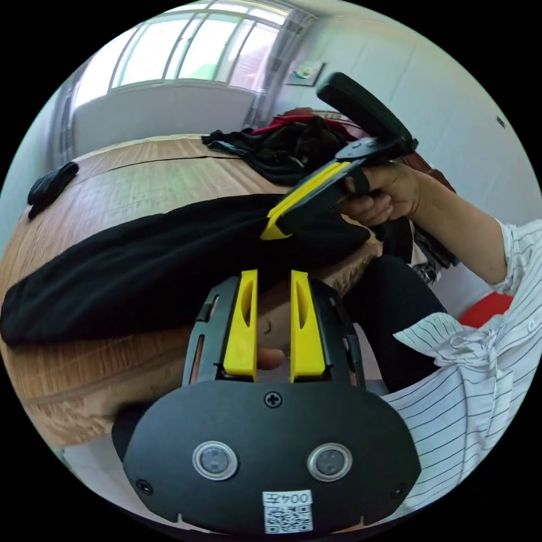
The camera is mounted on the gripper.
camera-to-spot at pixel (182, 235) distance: 8.4 inches
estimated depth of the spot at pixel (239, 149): 25.9 inches
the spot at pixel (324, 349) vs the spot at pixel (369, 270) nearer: the spot at pixel (324, 349)
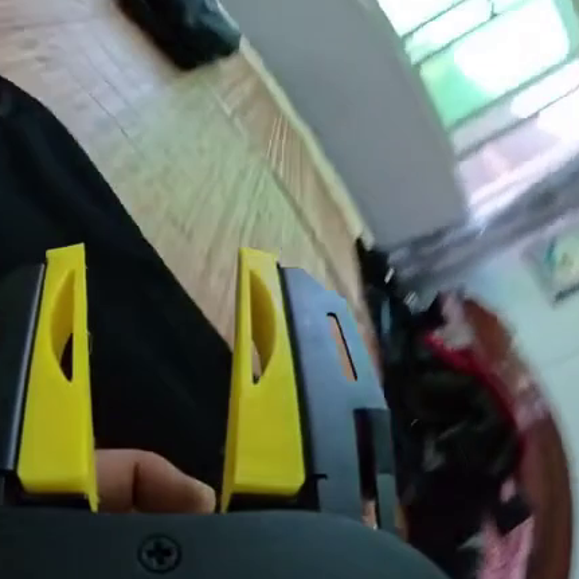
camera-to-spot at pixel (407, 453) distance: 39.5 inches
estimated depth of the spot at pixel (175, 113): 22.3 inches
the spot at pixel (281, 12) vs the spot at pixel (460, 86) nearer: the spot at pixel (281, 12)
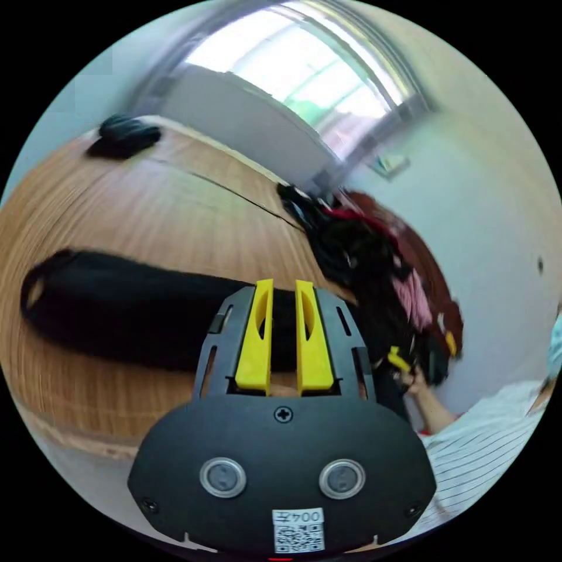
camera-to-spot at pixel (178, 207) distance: 13.1 inches
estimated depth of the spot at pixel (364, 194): 71.0 inches
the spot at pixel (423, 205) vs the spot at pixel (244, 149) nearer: the spot at pixel (423, 205)
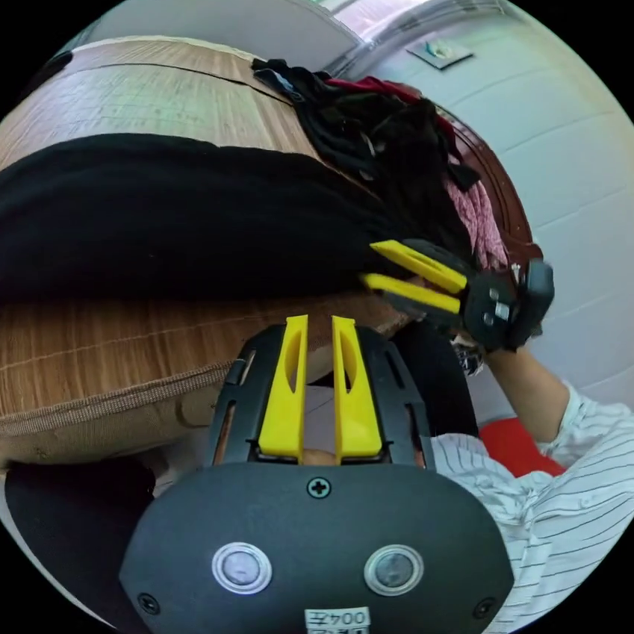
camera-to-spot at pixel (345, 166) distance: 18.6 inches
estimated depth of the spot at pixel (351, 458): 2.3 inches
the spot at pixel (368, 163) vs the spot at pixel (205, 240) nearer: the spot at pixel (205, 240)
